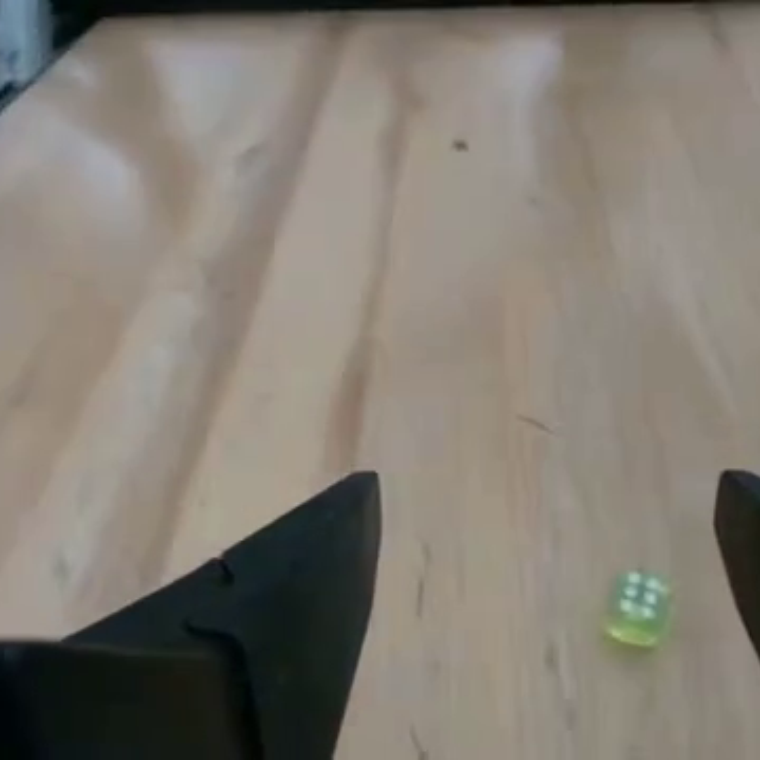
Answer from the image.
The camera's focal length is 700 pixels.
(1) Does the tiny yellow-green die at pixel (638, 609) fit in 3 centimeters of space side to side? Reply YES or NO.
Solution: YES.
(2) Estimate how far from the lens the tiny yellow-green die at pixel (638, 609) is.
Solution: Approx. 17.2 centimeters.
